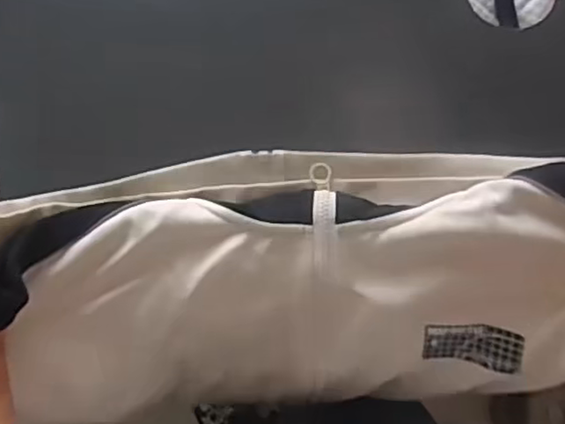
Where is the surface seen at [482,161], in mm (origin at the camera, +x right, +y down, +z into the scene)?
(149, -42, 490)

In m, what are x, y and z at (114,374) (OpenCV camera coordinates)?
(-0.137, 0.126, 0.515)

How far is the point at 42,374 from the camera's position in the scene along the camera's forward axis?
48.4cm

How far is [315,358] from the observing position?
0.523 meters

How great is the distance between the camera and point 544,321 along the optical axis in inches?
18.96

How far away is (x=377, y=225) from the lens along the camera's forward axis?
470 millimetres

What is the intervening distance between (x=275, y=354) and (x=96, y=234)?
6.94 inches

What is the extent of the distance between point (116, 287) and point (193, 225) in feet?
0.247

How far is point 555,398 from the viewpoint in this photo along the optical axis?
1319 mm

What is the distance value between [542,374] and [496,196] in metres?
0.140

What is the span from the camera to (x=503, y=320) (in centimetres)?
48.9

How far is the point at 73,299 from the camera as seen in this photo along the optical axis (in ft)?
1.531

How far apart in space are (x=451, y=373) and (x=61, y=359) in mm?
298

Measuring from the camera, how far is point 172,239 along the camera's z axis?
46.9 centimetres

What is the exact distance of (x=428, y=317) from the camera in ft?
1.618

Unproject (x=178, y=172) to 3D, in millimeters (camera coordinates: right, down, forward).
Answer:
(-87, -34, 500)

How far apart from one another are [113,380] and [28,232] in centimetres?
14.9
